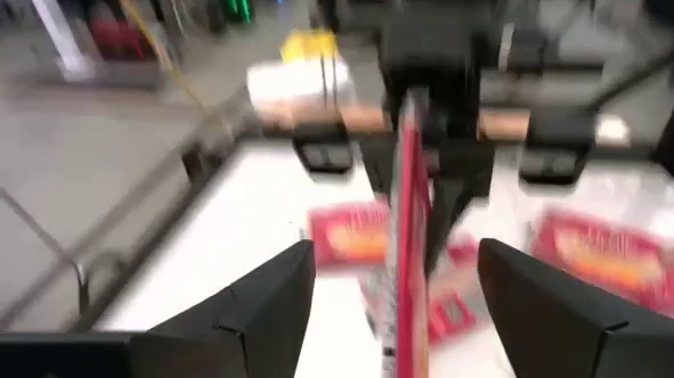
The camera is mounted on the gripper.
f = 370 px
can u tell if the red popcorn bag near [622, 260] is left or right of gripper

right

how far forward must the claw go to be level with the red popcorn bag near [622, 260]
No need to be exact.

27 centimetres

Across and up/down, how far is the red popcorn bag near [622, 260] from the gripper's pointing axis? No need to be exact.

right 28 centimetres, down 16 centimetres

